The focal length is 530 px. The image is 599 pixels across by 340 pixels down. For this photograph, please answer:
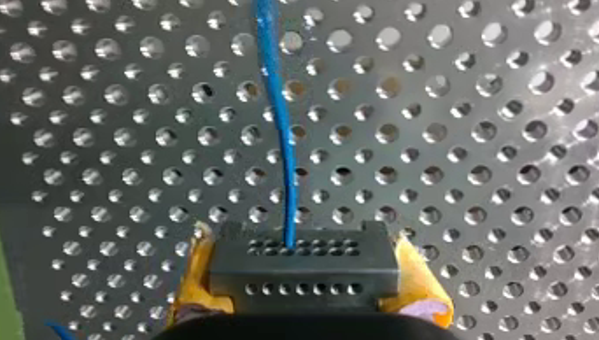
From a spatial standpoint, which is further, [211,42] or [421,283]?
[211,42]

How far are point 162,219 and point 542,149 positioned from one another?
0.583 feet

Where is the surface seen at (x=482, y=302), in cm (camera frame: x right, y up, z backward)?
(9.0, -6.5, -25.8)

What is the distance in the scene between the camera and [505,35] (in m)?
0.21

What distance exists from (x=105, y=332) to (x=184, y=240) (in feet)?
0.26

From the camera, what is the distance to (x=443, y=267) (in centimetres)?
25.7

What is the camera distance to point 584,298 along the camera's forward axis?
25.2cm

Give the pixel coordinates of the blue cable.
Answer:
(275,93)

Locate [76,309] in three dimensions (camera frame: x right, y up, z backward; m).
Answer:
(-0.123, -0.077, -0.288)

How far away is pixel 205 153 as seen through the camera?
244 millimetres

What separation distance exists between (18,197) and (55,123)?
4.8 centimetres

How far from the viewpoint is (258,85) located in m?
0.23

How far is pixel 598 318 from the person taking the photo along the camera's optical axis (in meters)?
0.26

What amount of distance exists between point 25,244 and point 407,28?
21.9 centimetres

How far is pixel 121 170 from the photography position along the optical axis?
252 mm

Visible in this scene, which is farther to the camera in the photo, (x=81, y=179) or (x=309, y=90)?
(x=81, y=179)

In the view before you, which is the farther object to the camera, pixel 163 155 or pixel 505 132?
pixel 163 155

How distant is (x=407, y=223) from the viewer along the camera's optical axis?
246 millimetres

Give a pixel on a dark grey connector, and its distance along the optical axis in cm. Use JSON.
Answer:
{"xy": [307, 276], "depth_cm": 11.3}
